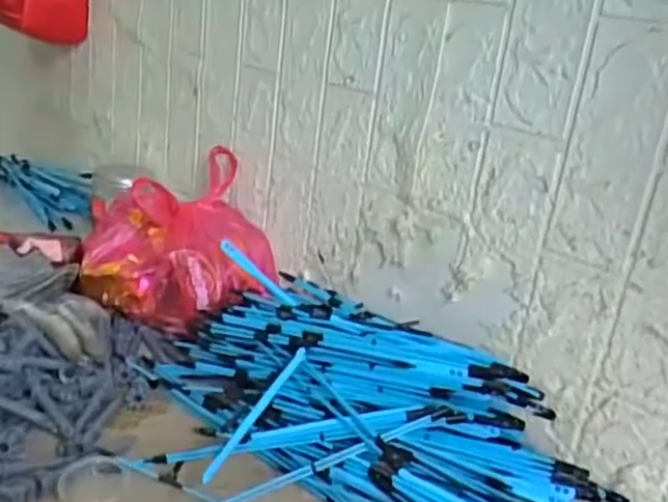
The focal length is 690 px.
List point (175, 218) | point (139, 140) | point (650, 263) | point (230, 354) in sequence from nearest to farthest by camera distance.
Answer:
point (650, 263), point (230, 354), point (175, 218), point (139, 140)

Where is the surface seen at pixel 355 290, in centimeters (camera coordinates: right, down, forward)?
(2.4, 4.5, 77.7)

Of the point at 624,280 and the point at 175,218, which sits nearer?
the point at 624,280

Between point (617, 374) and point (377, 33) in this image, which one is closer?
point (617, 374)

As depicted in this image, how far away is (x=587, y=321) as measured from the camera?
59.4cm

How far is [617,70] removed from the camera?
0.543 metres

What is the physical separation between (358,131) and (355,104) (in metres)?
0.029

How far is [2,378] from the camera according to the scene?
23.74 inches

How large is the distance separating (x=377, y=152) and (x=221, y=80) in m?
0.275

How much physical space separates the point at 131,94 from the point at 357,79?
1.488 ft

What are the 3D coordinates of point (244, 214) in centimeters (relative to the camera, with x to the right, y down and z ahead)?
(-11.6, -4.8, 88.9)

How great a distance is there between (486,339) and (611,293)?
0.441ft

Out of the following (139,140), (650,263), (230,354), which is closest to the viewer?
(650,263)

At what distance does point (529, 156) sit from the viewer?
1.986 ft

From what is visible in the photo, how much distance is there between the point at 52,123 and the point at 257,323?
0.810m

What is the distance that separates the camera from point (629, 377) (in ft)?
1.892

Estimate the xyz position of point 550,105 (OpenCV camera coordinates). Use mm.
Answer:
(185, -124, 586)

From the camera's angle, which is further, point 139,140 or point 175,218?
point 139,140

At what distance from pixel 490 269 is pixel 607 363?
13.4 centimetres

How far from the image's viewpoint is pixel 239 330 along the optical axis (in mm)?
658

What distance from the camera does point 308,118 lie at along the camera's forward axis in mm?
785

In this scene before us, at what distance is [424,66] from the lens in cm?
66.3

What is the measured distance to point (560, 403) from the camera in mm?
626
